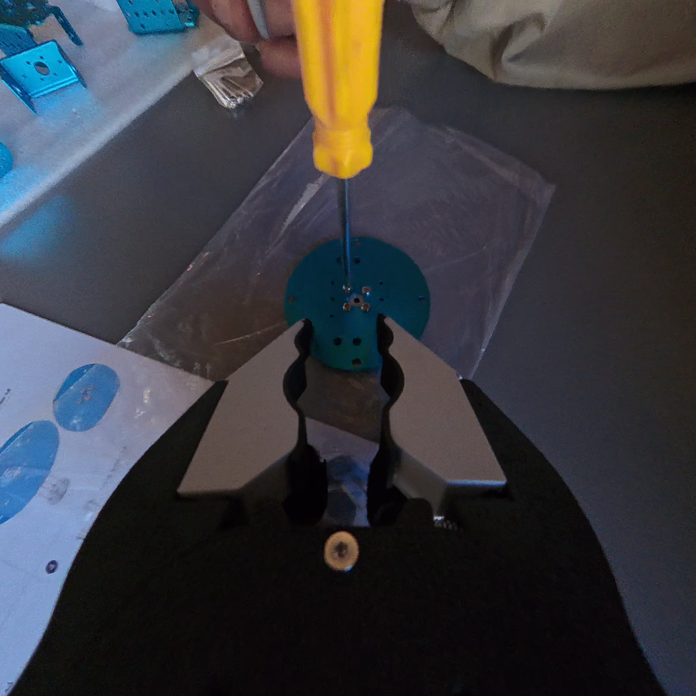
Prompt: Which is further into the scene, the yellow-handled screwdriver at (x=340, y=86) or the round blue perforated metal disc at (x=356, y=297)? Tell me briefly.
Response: The round blue perforated metal disc is the farther one.

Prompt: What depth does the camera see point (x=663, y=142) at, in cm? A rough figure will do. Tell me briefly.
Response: Somewhere near 19 cm.

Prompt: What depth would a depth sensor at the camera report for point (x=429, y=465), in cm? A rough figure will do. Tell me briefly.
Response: 7 cm, roughly.

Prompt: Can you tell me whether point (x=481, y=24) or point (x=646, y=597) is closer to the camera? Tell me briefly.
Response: Should be point (x=646, y=597).

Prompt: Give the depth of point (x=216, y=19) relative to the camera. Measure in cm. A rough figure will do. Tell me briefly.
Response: About 10 cm.

